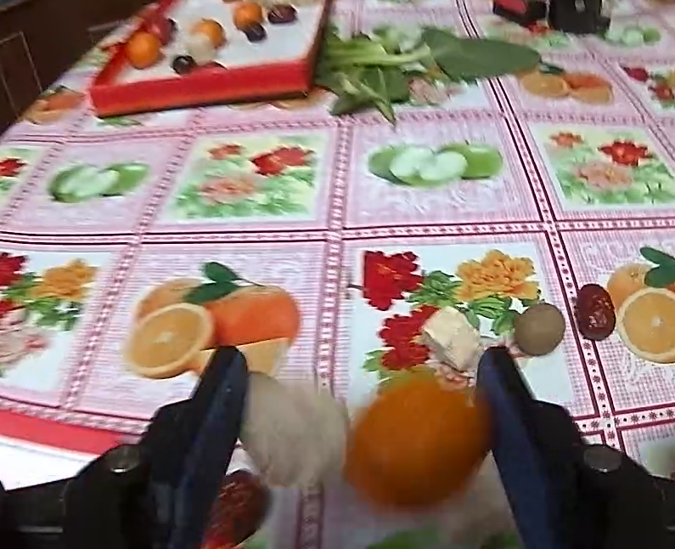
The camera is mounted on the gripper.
the surface at (275, 262) farther than the surface at (491, 485) by: 97 millimeters
the surface at (168, 427) depth from viewpoint: 89 millimeters
more distant of the surface at (36, 291) / the surface at (261, 493): the surface at (36, 291)
estimated 3D distance, the surface at (81, 444) to the surface at (491, 485): 169 millimeters
the surface at (81, 444) range from camera: 199 millimeters
